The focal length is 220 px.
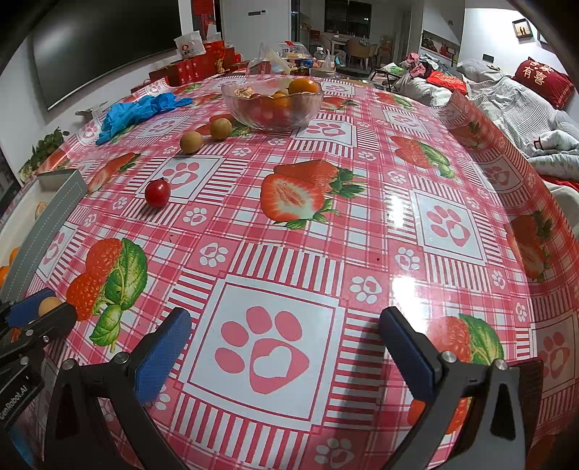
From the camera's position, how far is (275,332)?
109 millimetres

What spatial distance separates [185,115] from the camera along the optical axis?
0.302m

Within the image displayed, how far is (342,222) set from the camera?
0.503 feet

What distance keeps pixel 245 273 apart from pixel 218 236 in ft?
0.119

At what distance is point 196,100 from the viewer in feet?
1.168

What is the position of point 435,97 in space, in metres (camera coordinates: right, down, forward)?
(1.116, -1.104, 1.059)

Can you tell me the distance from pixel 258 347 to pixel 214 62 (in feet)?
8.947

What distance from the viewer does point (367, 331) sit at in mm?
108

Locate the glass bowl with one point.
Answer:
(272,105)

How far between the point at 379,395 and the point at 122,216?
0.235 meters

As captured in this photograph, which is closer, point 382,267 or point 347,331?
point 347,331

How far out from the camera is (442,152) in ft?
0.762

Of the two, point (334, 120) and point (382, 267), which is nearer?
point (382, 267)

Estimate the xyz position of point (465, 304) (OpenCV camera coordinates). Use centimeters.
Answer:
(12.4, 3.9, 11.1)

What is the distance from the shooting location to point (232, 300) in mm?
120

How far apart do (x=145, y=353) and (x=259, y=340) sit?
2.27 inches

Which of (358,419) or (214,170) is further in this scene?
(214,170)

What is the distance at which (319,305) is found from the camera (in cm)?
11.8
